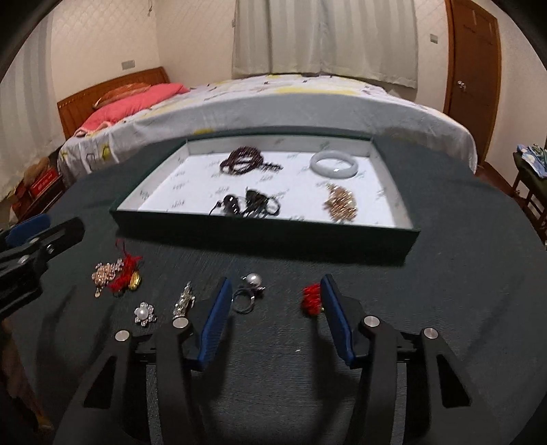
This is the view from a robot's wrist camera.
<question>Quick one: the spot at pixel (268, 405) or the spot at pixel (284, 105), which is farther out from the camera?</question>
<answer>The spot at pixel (284, 105) is farther.</answer>
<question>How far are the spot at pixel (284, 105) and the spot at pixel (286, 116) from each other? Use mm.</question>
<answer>Close to 30 mm.</answer>
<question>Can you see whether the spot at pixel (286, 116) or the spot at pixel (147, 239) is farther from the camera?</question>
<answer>The spot at pixel (286, 116) is farther.</answer>
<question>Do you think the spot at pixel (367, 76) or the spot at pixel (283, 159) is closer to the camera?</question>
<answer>Looks like the spot at pixel (283, 159).</answer>
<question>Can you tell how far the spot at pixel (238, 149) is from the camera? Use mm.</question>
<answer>Maybe 306 mm.</answer>
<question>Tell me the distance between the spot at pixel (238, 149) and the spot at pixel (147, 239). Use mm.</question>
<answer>Roughly 190 mm in a straight line.</answer>
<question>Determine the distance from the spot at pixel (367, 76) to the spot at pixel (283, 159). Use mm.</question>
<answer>Somewhere around 1693 mm.</answer>
